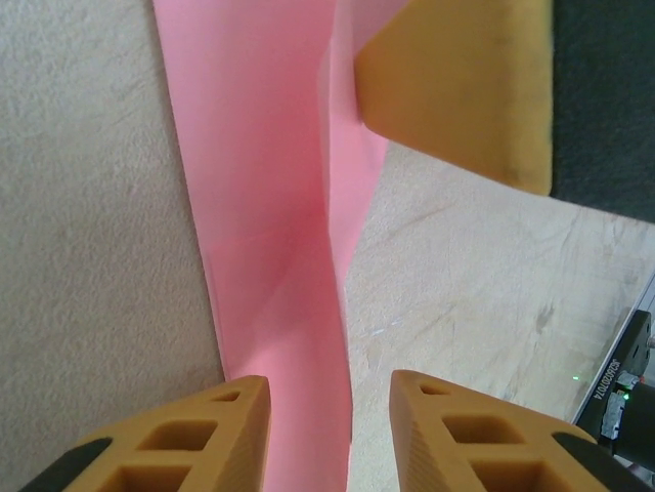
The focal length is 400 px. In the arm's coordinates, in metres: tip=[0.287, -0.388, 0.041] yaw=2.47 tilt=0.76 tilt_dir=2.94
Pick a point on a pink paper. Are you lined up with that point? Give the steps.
Pink paper: pixel (282, 161)
Spot straight below the gripper: (277, 359)
Gap right in the image ≈ 0.001 m
Gap up in the image ≈ 0.053 m
Image right, in the arm's axes = (cos(yaw), sin(yaw)) = (cos(2.47), sin(2.47)) = (-0.783, 0.622)
Image up, in the arm's axes = (-sin(yaw), cos(yaw)) = (-0.622, -0.783)
Move = gap right * image right + gap up * image up = 0.001 * (-0.783, 0.622) + 0.053 * (-0.622, -0.783) = (-0.034, -0.041) m
Goal = tip + move = (0.287, -0.388) + (-0.034, -0.041) = (0.253, -0.429) m
Distance to move = sqrt((-0.034)^2 + (-0.041)^2) = 0.053 m
Lined up (within 0.02 m)? 0.053 >= 0.02, so no
